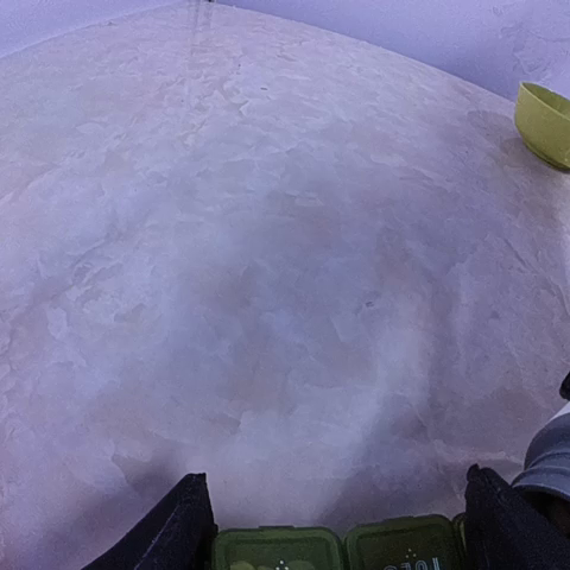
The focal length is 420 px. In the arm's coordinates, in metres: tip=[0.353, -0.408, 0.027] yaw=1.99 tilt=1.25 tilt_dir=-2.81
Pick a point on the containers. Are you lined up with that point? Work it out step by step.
Containers: pixel (279, 550)
Where the gripper would land, going straight down: (323, 511)
Error right in the picture ≈ -0.015 m
Error up in the picture ≈ -0.015 m
Picture right, in the arm's axes = (cos(yaw), sin(yaw)) = (cos(1.99), sin(1.99)) = (-0.407, 0.913)
Picture up, in the arm's axes = (-sin(yaw), cos(yaw)) = (-0.913, -0.407)
Move = error right × picture right + error up × picture up = -0.015 × (-0.407, 0.913) + (-0.015) × (-0.913, -0.407) = (0.020, -0.008) m
Goal = tip + move = (0.353, -0.408) + (0.020, -0.008) = (0.373, -0.416) m
Distance to move = √(0.020² + (-0.008)²) = 0.022 m
Lined up (within 0.02 m)? 0.022 ≥ 0.02, so no
